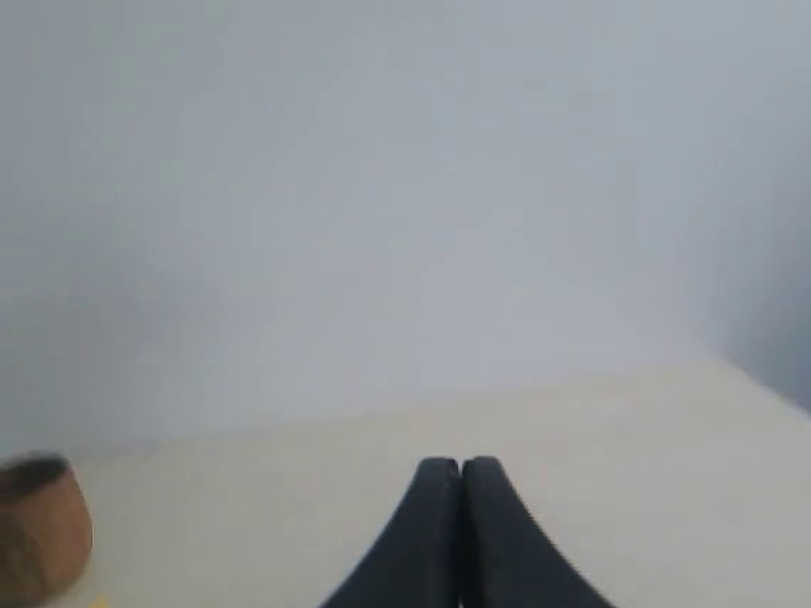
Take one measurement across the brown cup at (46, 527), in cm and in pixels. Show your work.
Actual size ≈ 10.1 cm
Opposite edges: (46, 453), (46, 600)
Apparent size = 600 - 453 = 147 px
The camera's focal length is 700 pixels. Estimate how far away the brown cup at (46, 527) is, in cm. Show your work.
Distance = focal length × actual size / apparent size = 700 × 10.1 / 147 = 48.1 cm
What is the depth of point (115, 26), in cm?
56.5
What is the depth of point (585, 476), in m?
0.574
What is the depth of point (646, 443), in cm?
61.8
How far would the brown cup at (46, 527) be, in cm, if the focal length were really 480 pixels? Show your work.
Distance = focal length × actual size / apparent size = 480 × 10.1 / 147 = 33.0 cm
